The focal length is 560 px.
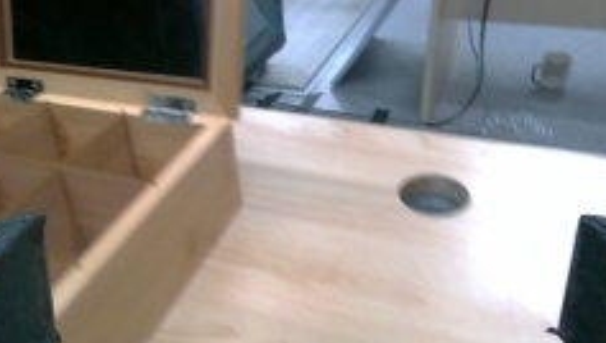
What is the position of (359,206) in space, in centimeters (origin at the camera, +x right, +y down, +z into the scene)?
(4.0, 2.5, 40.4)

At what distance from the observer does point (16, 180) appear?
1.148 ft

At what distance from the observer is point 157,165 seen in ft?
1.300

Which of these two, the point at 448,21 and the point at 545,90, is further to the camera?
the point at 545,90

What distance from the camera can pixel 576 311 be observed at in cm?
8.9

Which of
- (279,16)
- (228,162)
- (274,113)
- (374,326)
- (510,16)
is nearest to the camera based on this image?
(374,326)

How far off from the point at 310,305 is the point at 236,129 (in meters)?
0.218

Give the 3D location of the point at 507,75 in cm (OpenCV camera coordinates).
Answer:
(70.7, -33.1, 201.2)

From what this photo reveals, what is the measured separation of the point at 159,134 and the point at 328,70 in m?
1.784

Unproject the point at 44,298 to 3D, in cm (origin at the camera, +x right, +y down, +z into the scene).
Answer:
(-4.1, 2.0, 8.5)

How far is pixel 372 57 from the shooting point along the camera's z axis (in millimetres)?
2192

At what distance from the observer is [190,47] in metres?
0.376

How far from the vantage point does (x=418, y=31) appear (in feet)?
7.732

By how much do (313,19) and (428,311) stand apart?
2.365 metres

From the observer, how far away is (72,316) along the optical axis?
245mm

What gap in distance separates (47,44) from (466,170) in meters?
0.332

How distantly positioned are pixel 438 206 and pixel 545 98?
162.9cm

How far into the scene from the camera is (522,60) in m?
2.102

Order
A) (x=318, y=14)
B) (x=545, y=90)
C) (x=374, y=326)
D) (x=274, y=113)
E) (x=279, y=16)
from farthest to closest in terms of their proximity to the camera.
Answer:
(x=318, y=14)
(x=279, y=16)
(x=545, y=90)
(x=274, y=113)
(x=374, y=326)

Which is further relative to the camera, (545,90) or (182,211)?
(545,90)

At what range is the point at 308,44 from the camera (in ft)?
7.632

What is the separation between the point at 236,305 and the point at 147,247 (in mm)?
69

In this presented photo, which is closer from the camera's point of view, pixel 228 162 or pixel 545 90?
pixel 228 162
